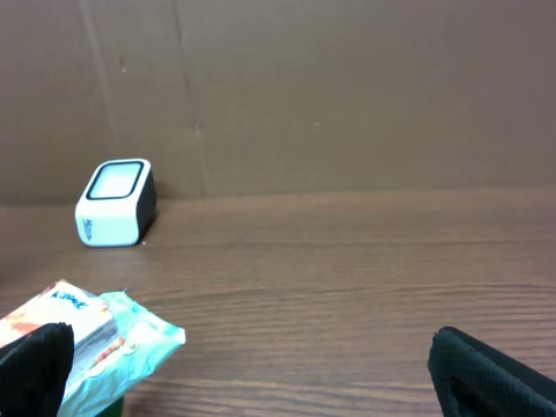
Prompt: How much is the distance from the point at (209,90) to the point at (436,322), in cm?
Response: ~43.6 cm

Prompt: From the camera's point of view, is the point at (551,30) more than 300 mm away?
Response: yes

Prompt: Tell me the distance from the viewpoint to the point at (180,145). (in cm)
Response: ~60.9 cm

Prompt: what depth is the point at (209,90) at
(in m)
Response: ~0.568 m

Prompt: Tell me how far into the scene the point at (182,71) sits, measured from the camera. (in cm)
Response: ~55.8 cm

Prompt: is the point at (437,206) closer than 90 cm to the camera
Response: yes

